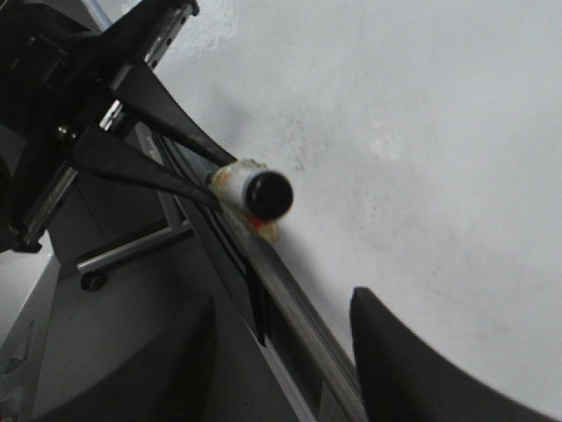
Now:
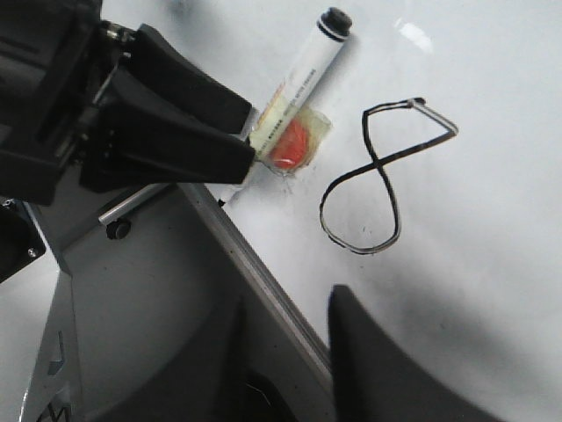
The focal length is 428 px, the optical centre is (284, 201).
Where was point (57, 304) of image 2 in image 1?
[39, 291]
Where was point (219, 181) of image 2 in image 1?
moved
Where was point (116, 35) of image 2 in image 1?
moved
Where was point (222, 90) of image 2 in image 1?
moved
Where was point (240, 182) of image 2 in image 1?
moved
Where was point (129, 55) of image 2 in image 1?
moved
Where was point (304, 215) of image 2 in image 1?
[315, 189]
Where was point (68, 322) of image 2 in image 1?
[43, 315]
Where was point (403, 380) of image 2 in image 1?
on the gripper
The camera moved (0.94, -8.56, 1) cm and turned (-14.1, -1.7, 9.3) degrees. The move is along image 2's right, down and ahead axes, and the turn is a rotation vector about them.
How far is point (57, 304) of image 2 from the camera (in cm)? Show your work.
In image 1: (39, 291)
Lens distortion: small
With the camera's turn undone = (39, 291) rotated by (14.1, 1.7, -9.3) degrees = (71, 220)
Parallax in y = 220 - 304 = -84 px
Pixels from centre = 220 - 201 = 19 px
Depth = (focal length * move down - pixels from centre * move ahead) / parallax = (428 * (-8.56) - 19 * 1) / (-84) = (-3663.68 - 19) / (-84) = -3682.68 / (-84) = 43.8 cm
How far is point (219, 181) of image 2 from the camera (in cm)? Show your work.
In image 1: it moved, so can't triangulate
Depth ≈ 20.6 cm
